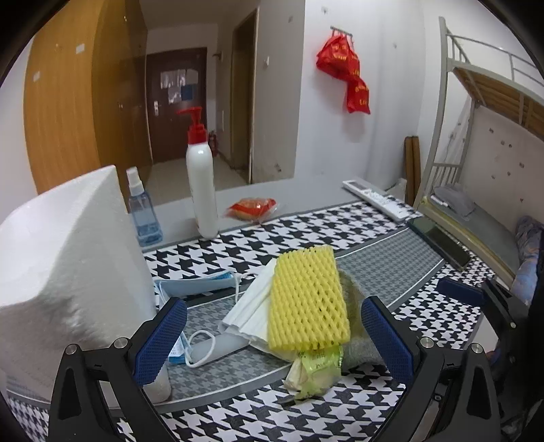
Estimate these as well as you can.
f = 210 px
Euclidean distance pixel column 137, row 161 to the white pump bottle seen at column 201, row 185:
93.0 inches.
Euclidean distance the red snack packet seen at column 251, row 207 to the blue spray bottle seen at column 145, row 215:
7.2 inches.
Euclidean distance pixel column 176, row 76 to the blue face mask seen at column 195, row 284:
148.0 inches.
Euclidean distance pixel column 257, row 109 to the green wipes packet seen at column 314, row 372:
78.7 inches.
